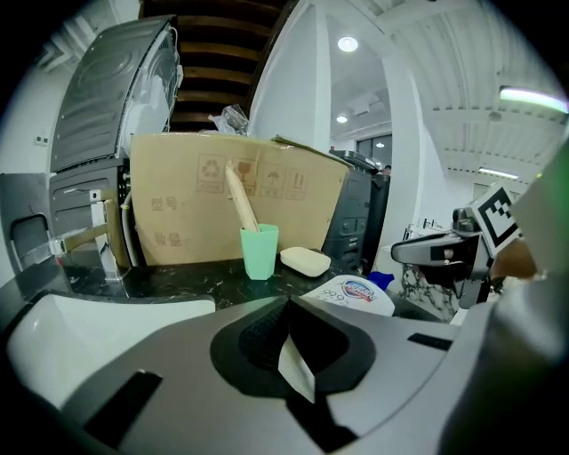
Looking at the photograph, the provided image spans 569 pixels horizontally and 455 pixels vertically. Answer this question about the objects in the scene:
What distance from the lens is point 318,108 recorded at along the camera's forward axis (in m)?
0.504

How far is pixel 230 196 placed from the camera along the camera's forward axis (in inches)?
9.69

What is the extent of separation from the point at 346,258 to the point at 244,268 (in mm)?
920

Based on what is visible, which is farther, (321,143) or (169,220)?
(321,143)

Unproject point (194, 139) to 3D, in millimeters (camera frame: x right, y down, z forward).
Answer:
(-163, -158, 182)

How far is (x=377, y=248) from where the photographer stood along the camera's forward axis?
47.40 inches

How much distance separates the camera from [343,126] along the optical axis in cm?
462.7

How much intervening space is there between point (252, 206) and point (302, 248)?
16.2cm

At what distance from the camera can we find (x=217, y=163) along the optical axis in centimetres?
21.3

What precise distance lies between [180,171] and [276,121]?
1.009 m

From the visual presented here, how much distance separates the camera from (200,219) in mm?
239

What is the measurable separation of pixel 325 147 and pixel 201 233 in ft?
2.045

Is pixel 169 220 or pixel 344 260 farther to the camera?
pixel 344 260

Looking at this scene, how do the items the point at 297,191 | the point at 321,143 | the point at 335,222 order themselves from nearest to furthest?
1. the point at 297,191
2. the point at 321,143
3. the point at 335,222

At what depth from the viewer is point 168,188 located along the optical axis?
19.4 cm

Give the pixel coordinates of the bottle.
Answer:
[351, 292]

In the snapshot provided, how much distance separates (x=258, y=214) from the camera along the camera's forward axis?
286 mm

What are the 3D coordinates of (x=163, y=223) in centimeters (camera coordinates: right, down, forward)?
(-24.4, -1.1, 21.0)
